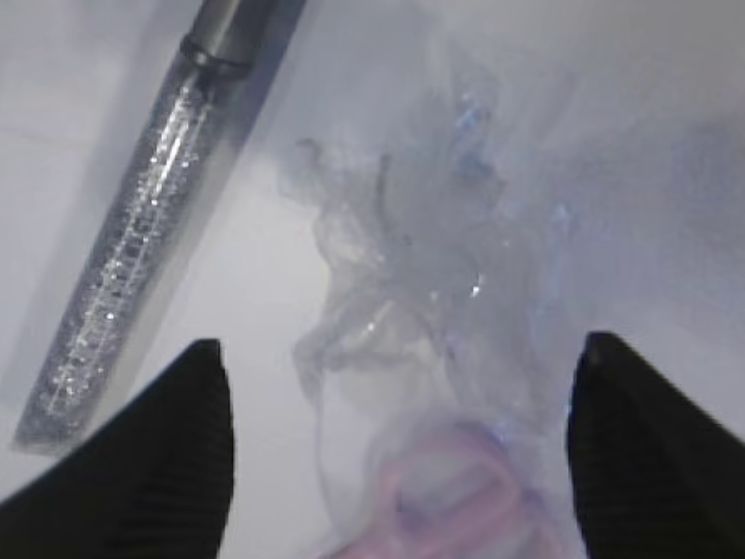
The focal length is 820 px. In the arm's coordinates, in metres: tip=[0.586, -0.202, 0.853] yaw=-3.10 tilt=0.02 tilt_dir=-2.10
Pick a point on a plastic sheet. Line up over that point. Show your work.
Plastic sheet: at (427, 251)
Spot straight below the gripper: (389, 195)
Offset right in the image ~ 0.008 m
Offset up in the image ~ -0.012 m
Image right, in the arm's axes = (cos(yaw), sin(yaw)) = (cos(-3.10), sin(-3.10)) = (-0.999, -0.042)
Image up, in the arm's axes = (-sin(yaw), cos(yaw)) = (0.042, -0.999)
Move = offset right * image right + offset up * image up = 0.008 * (-0.999, -0.042) + (-0.012) * (0.042, -0.999) = (-0.008, 0.012) m
New position = tip + move = (0.586, -0.202) + (-0.008, 0.012) = (0.578, -0.190) m
Length of the move = sqrt((-0.008)**2 + 0.012**2) = 0.014 m
Lined up before the move (within 0.02 m)? 0.014 < 0.02, so yes
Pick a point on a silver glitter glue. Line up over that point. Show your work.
Silver glitter glue: at (160, 192)
Spot straight below the gripper: (389, 195)
Offset right in the image ~ -0.046 m
Offset up in the image ~ 0.006 m
Image right, in the arm's axes = (cos(yaw), sin(yaw)) = (cos(-3.10), sin(-3.10)) = (-0.999, -0.042)
Image up, in the arm's axes = (-sin(yaw), cos(yaw)) = (0.042, -0.999)
Move = offset right * image right + offset up * image up = -0.046 * (-0.999, -0.042) + 0.006 * (0.042, -0.999) = (0.046, -0.004) m
New position = tip + move = (0.586, -0.202) + (0.046, -0.004) = (0.632, -0.206) m
Length of the move = sqrt(0.046**2 + (-0.004)**2) = 0.046 m
Lined up before the move (within 0.02 m)? 0.046 >= 0.02, so no
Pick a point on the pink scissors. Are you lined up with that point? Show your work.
Pink scissors: at (450, 544)
Spot straight below the gripper: (389, 195)
Offset right in the image ~ 0.014 m
Offset up in the image ~ -0.087 m
Image right, in the arm's axes = (cos(yaw), sin(yaw)) = (cos(-3.10), sin(-3.10)) = (-0.999, -0.042)
Image up, in the arm's axes = (-sin(yaw), cos(yaw)) = (0.042, -0.999)
Move = offset right * image right + offset up * image up = 0.014 * (-0.999, -0.042) + (-0.087) * (0.042, -0.999) = (-0.018, 0.086) m
New position = tip + move = (0.586, -0.202) + (-0.018, 0.086) = (0.568, -0.116) m
Length of the move = sqrt((-0.018)**2 + 0.086**2) = 0.088 m
Lined up (within 0.02 m)? 0.088 >= 0.02, so no
